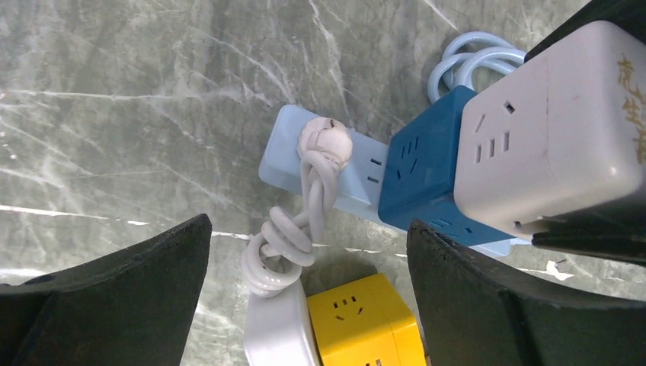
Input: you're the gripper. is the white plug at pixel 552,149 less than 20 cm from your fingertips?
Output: yes
